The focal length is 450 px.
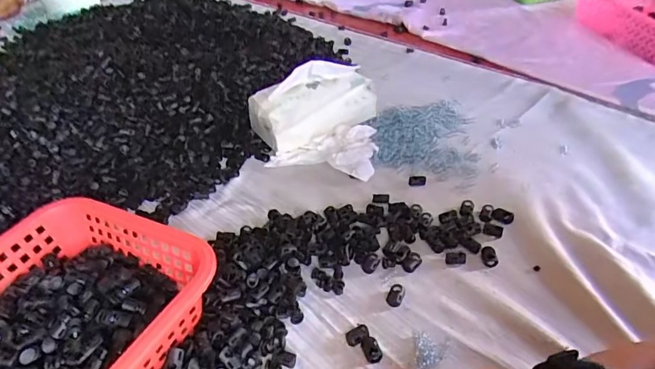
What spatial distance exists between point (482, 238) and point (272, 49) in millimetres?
449

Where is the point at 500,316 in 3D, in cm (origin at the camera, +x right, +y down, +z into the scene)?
(15.3, 11.7, 39.9)

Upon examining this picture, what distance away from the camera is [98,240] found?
451 millimetres

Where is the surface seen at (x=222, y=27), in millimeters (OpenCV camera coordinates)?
(-203, -302, 871)

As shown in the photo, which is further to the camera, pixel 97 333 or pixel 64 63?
pixel 64 63

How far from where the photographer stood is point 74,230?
451mm

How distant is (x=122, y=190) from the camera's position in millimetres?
554

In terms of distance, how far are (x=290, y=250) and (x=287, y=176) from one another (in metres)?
0.139

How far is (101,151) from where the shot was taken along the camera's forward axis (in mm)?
572

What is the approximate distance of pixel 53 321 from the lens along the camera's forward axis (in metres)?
0.379

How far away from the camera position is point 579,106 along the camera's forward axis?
2.155 ft

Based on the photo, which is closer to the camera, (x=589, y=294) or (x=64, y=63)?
(x=589, y=294)

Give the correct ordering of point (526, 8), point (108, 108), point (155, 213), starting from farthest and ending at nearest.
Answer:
point (526, 8) > point (108, 108) > point (155, 213)

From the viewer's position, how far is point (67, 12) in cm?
111.7

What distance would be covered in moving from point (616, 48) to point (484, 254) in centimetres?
58.4

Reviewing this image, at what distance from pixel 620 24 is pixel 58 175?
955mm

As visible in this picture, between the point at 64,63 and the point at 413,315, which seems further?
the point at 64,63

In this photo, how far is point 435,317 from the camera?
0.404 metres

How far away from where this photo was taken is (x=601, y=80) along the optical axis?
742 mm

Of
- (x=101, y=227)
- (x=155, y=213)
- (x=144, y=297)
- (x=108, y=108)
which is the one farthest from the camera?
(x=108, y=108)

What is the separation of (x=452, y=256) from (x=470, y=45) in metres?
0.562

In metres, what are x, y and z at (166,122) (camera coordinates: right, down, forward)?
(-0.217, -0.084, 0.608)

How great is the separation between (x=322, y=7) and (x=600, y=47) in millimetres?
569
